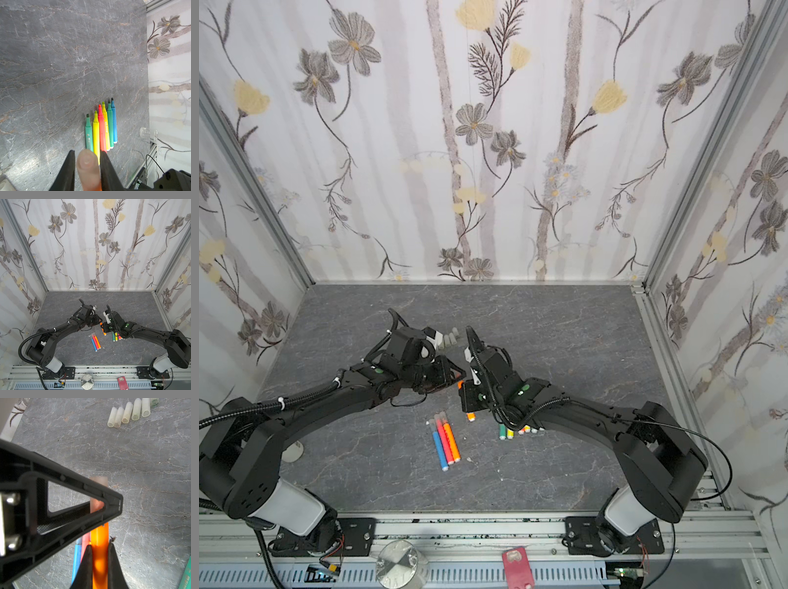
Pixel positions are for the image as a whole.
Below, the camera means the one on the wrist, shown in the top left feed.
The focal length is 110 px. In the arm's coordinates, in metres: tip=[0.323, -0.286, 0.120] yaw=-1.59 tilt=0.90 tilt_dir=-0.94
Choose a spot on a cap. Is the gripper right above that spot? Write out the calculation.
Cap: pixel (87, 166)
Going straight down, the gripper lands at: (38, 130)
Error right in the picture ≈ -0.012 m, ignoring height (the point only appears right of the landing spot because of the viewpoint)
Error up in the picture ≈ 0.002 m
Picture right, in the arm's axes = (cos(yaw), sin(yaw)) = (cos(-1.59), sin(-1.59)) = (-0.019, -1.000)
Picture up, in the arm's axes = (-sin(yaw), cos(yaw)) = (1.000, -0.019)
Move = error right * picture right + error up * picture up = -0.012 * (-0.019, -1.000) + 0.002 * (1.000, -0.019) = (0.002, 0.012) m
Goal = tip + move = (0.323, -0.286) + (0.002, 0.012) = (0.325, -0.274) m
Distance to move = sqrt(0.002^2 + 0.012^2) = 0.012 m
Lined up (within 0.02 m)? 0.012 < 0.02, so yes
